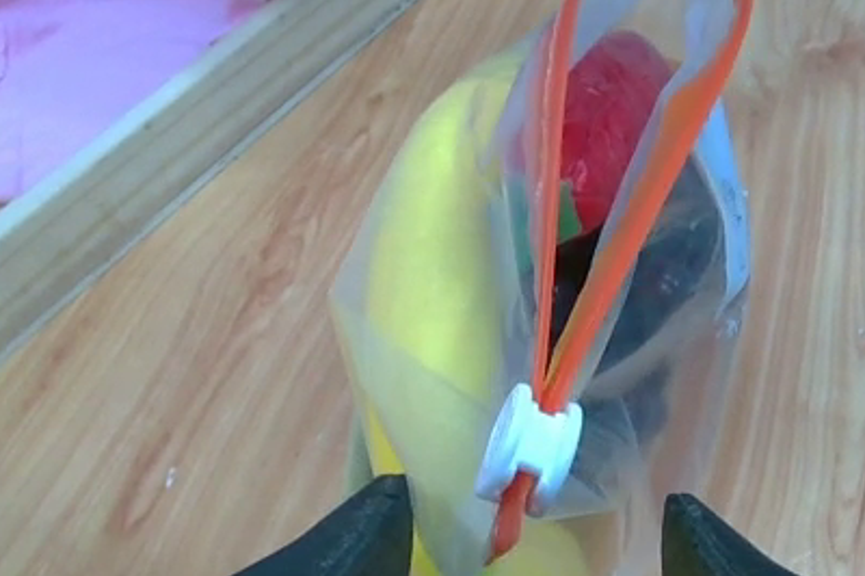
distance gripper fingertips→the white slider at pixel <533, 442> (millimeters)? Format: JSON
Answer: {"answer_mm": 17}
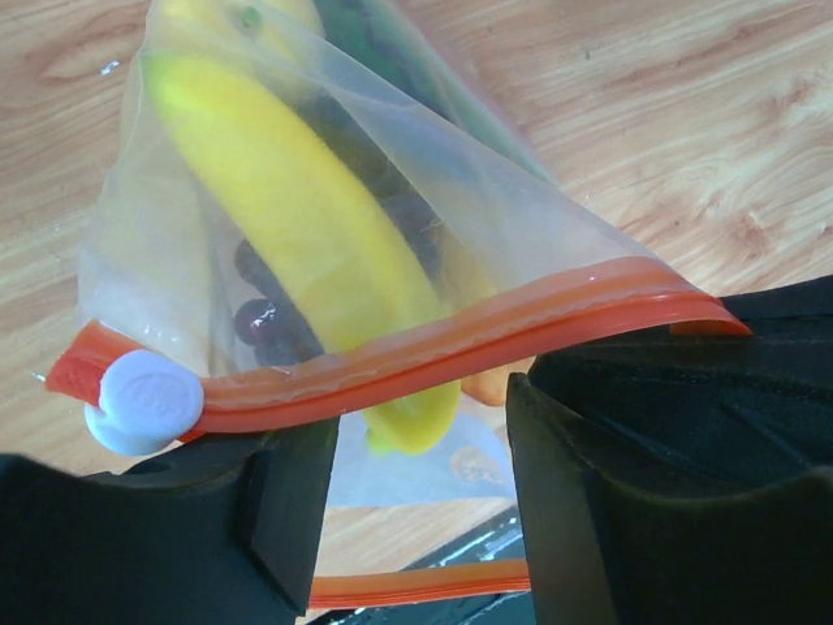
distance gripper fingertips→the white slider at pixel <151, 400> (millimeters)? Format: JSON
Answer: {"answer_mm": 77}
